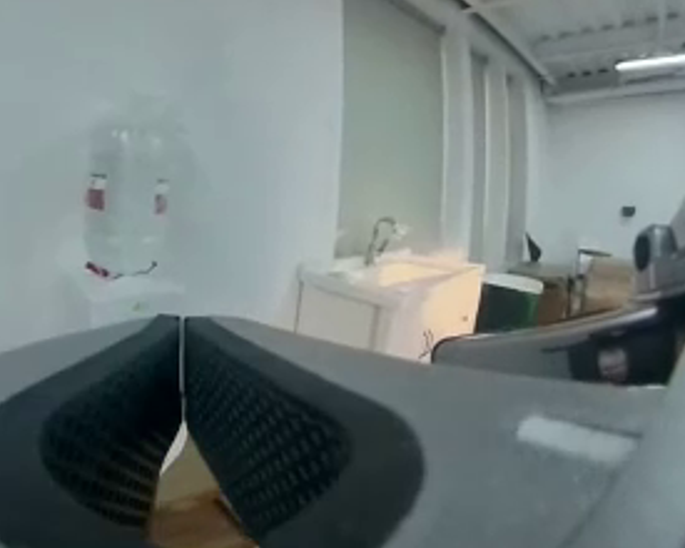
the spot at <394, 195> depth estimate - 2695 millimeters
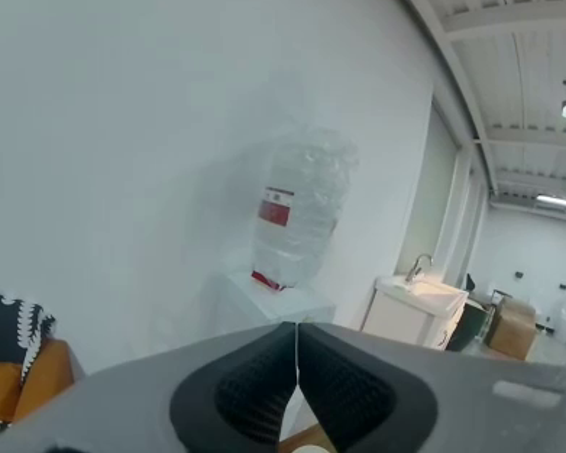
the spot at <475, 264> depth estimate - 3930 millimeters
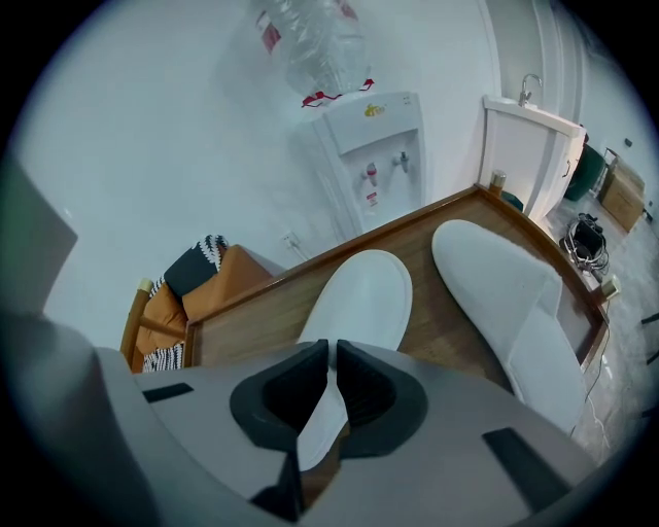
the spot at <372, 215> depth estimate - 499 millimeters
